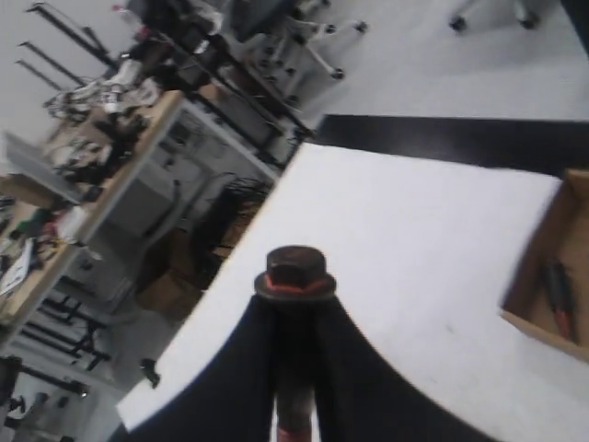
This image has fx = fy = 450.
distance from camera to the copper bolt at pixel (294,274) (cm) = 10.6
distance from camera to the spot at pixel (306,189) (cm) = 80.6
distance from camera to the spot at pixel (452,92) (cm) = 177.0
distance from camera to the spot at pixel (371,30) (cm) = 254.4
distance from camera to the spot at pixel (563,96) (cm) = 139.7
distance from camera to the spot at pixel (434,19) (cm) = 214.9
